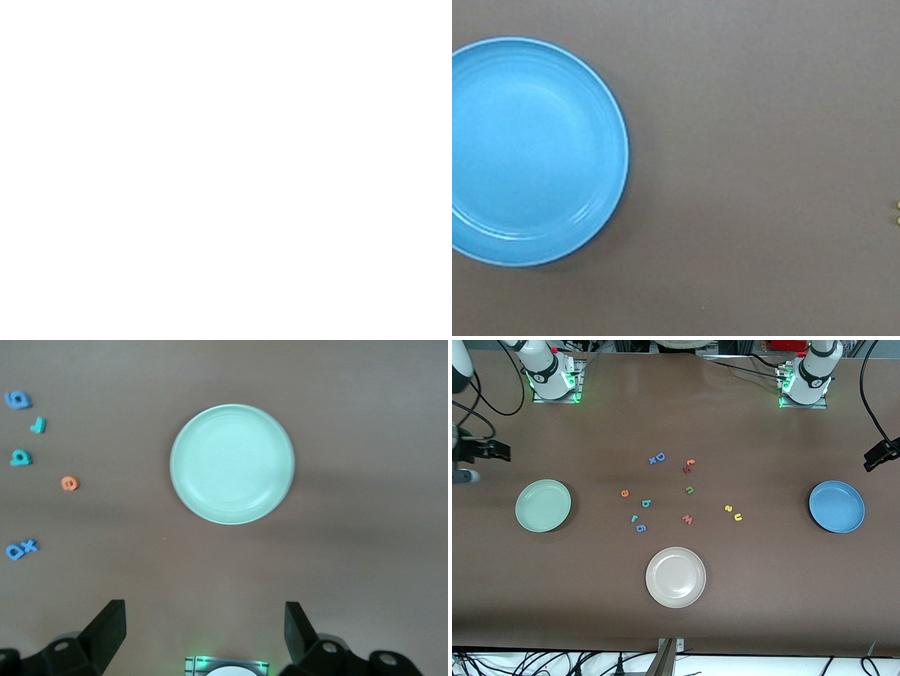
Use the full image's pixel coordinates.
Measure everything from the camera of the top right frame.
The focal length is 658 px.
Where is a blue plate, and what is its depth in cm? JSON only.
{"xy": [515, 152], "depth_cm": 58.0}
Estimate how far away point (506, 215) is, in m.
0.58
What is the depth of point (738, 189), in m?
0.58
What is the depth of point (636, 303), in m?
0.59
